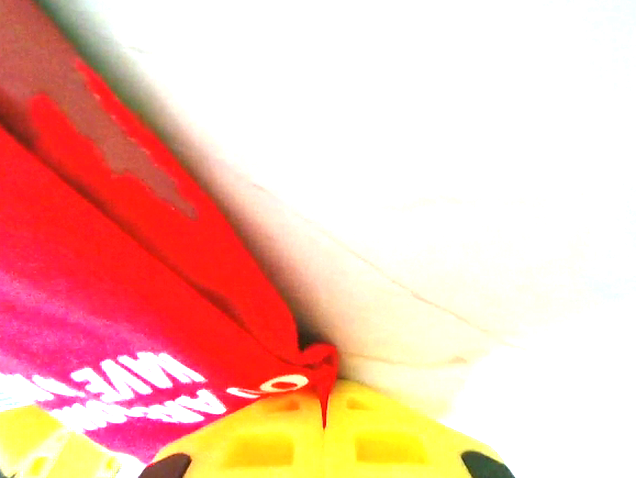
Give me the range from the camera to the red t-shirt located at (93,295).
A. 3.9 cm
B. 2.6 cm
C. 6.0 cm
C. 6.0 cm
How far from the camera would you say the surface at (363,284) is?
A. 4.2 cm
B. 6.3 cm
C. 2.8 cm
B. 6.3 cm
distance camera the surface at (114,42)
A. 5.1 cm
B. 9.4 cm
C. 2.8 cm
A. 5.1 cm
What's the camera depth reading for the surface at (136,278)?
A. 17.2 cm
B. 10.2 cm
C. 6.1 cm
C. 6.1 cm
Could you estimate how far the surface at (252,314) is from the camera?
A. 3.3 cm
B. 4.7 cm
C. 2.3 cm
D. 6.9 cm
D. 6.9 cm
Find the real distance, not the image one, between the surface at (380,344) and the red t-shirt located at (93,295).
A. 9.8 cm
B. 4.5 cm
B. 4.5 cm
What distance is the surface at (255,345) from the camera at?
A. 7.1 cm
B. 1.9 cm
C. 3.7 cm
A. 7.1 cm
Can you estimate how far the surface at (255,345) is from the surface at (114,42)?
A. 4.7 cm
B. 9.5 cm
A. 4.7 cm
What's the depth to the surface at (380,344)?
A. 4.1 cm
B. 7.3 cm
B. 7.3 cm
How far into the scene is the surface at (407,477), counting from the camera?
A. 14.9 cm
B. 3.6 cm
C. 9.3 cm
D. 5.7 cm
D. 5.7 cm
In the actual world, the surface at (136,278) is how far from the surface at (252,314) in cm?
1.8 cm
